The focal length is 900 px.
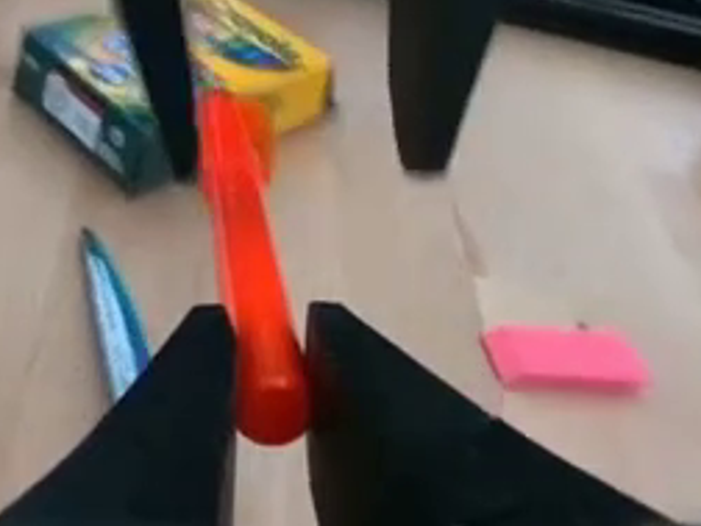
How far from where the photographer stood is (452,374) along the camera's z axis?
0.29 metres

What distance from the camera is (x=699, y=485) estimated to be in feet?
0.96

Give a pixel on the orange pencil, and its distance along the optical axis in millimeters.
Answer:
(248, 282), 115 millimeters

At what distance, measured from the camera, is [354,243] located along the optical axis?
321mm

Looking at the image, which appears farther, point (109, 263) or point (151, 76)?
point (109, 263)

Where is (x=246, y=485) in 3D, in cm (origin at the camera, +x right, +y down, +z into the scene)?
(-2.8, 5.7, 23.6)

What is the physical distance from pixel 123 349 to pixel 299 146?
0.14 m

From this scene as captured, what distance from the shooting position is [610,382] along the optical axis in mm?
307

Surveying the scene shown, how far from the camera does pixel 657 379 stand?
1.059ft

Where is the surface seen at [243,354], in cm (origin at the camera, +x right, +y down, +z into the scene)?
(-1.2, 1.0, 10.0)

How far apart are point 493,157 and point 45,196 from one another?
193 mm

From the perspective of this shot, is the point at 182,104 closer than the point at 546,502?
No

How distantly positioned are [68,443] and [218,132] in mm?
104

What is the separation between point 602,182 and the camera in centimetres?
40.7

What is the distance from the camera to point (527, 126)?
423 millimetres

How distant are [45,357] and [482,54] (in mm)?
159

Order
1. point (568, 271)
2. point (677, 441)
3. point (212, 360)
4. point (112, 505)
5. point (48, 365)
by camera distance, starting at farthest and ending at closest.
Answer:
point (568, 271), point (677, 441), point (48, 365), point (212, 360), point (112, 505)

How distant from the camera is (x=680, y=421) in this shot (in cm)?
31.0
